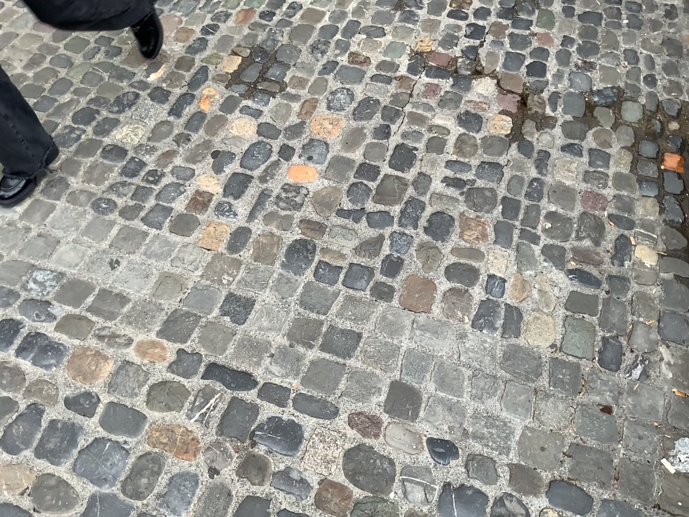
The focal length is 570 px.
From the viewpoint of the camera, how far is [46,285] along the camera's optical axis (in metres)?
1.65

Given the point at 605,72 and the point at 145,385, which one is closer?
the point at 145,385

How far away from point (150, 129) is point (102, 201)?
350 millimetres

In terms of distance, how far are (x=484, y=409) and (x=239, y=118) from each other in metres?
1.30

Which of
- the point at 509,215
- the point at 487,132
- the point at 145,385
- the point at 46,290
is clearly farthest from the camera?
the point at 487,132

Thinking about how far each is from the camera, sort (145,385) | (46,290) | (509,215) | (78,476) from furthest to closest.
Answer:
1. (509,215)
2. (46,290)
3. (145,385)
4. (78,476)

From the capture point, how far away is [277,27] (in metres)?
2.39

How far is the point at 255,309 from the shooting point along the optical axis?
1.62 meters

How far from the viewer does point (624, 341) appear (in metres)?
1.58

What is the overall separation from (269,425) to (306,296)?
0.39 m

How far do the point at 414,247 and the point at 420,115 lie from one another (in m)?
0.60

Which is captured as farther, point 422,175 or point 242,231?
point 422,175

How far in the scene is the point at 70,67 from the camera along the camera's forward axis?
2.23 meters

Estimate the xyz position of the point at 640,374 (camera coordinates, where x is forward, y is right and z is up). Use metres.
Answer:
(1.52, 0.81, -0.31)

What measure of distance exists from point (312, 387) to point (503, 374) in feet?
1.66

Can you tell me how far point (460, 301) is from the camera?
164 cm

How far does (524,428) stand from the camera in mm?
1433

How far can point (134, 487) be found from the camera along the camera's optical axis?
1.32 m

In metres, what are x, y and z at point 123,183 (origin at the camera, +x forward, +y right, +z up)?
(1.89, -0.71, 0.25)

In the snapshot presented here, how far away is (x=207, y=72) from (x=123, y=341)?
1.16 meters

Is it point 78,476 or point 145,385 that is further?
point 145,385

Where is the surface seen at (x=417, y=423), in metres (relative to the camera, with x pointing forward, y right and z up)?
(1.43, 0.20, -0.41)

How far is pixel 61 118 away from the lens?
6.75 feet
